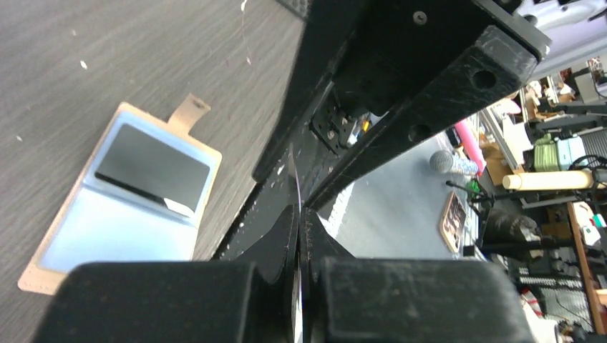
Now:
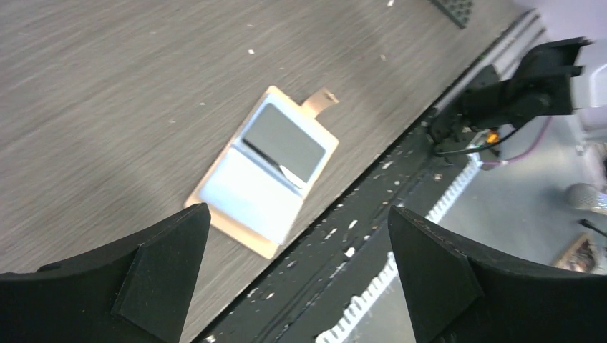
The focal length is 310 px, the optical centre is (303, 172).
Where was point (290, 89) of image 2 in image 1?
[150, 105]
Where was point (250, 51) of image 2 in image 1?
[83, 65]
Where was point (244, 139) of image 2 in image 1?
[98, 174]
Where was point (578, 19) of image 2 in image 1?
hidden
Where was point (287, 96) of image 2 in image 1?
[147, 113]
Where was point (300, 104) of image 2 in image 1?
[166, 120]
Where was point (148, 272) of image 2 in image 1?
on the gripper
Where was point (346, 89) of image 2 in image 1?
[216, 97]
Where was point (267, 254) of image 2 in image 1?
hidden
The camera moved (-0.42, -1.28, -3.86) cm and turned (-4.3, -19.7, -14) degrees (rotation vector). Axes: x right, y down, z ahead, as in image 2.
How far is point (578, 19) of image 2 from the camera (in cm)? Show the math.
Match in image 1: hidden, so can't triangulate
Estimated depth ≈ 56.2 cm
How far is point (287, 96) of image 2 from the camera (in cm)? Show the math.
Match in image 1: (147, 113)
Lens distortion: small
Without the rotation = (147, 113) rotated by (4.3, 19.7, 14) degrees = (282, 74)
Disparity in y = 74 − 96 = -22 px
Pixels from centre = 74 − 172 = -98 px
Depth = (focal length × move down − pixels from centre × move ahead) / disparity = (310 × (-1.28) − (-98) × (-3.86)) / (-22) = (-396.8 − 378.28) / (-22) = -775.08 / (-22) = 35.2 cm
